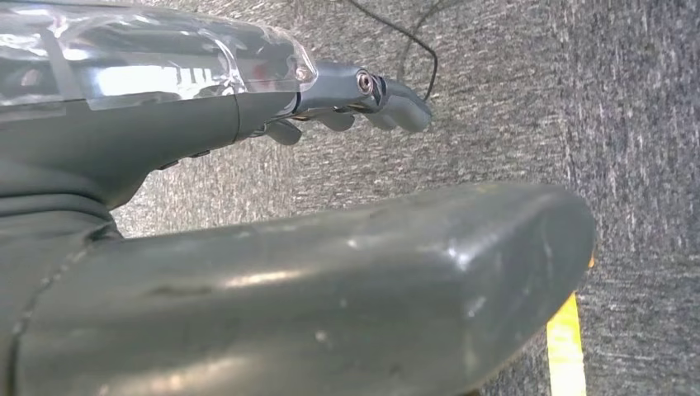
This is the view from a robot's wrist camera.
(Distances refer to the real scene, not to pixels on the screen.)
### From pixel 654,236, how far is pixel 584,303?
Somewhere around 5.0 in.

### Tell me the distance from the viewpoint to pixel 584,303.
That's 19.6 in.

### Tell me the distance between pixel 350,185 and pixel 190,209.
They're about 16.5 in apart.

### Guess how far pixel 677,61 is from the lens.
Approximately 18.7 in.

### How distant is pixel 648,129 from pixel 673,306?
About 9.3 in.

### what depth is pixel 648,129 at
18.9 in from the camera.

